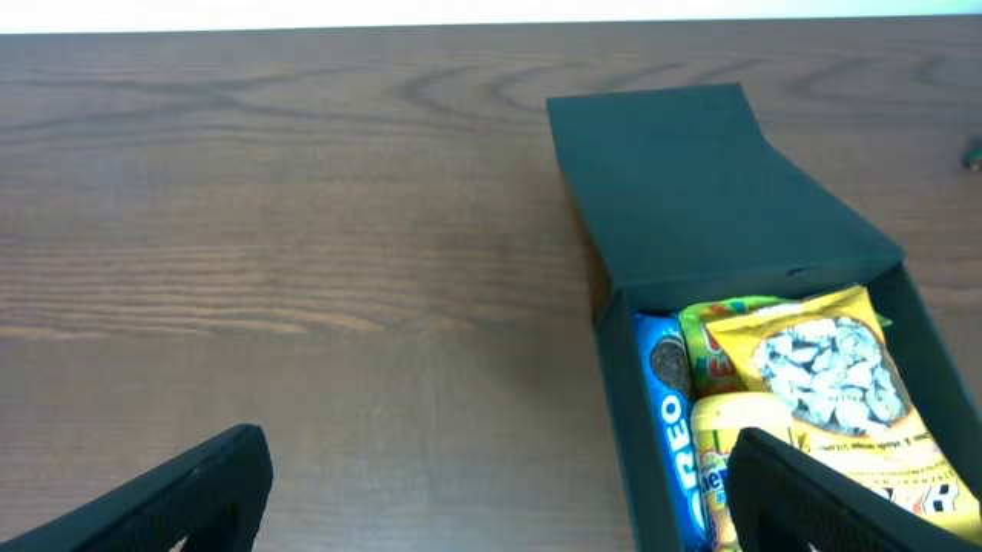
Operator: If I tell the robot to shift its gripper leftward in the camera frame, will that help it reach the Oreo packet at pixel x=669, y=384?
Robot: no
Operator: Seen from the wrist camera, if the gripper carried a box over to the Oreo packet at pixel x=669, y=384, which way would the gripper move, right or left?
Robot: right
